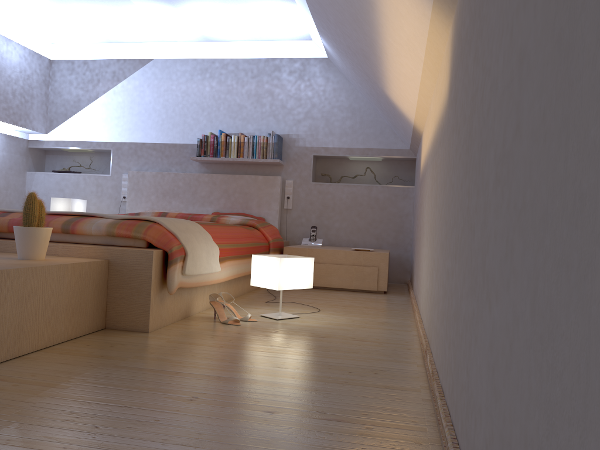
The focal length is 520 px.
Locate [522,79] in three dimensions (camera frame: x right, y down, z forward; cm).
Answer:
(30, -19, 69)

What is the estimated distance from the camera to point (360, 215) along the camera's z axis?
5.11 meters

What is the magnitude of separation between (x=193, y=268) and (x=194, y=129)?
3.21 m

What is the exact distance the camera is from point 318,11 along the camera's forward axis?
381 cm

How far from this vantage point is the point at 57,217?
2.51 metres

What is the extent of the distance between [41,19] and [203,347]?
4429 mm

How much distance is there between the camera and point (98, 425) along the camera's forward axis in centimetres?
123

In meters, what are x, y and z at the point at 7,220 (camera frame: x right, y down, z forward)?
(-1.40, -0.02, 2.49)

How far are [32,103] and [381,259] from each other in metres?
4.06

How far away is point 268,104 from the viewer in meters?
5.30

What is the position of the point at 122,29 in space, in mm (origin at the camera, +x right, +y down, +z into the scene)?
(-1772, -1959, 5195)

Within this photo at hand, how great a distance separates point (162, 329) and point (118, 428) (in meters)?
1.14

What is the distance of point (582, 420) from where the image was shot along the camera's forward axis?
16.4 inches

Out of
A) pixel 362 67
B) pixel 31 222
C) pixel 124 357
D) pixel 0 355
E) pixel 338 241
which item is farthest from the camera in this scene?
pixel 338 241

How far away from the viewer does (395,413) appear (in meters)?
1.41

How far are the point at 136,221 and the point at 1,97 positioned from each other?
3.59m

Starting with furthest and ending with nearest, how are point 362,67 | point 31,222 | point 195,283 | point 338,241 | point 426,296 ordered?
point 338,241, point 362,67, point 195,283, point 426,296, point 31,222

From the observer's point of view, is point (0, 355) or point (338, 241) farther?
point (338, 241)

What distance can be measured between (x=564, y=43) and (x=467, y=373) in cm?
71

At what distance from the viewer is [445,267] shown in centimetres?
162

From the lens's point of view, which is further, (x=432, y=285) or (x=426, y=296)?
(x=426, y=296)

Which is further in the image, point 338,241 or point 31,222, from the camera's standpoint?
point 338,241

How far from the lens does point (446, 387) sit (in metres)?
1.39
